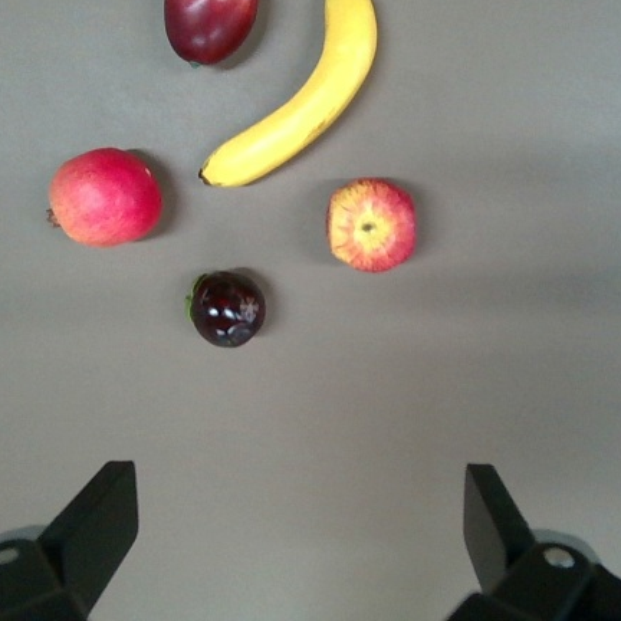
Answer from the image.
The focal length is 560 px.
If you removed whichever of the apple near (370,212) or the dark maroon fruit near (226,308) is further right in the image, which would remain?
The dark maroon fruit
Rotate the picture 270 degrees clockwise. Does the plain red fruit near (105,193) end up below or above the banana?
Below
Someone meant to say 'the right one' of the plain red fruit near (105,193) and the banana, as the camera sees them, but said 'the left one' by mistake. Which did they intend, the banana or the plain red fruit near (105,193)?
The banana
Suppose each object is pasted where the other one was. Is the apple now to the left or right of the dark maroon fruit near (226,308)?
Left
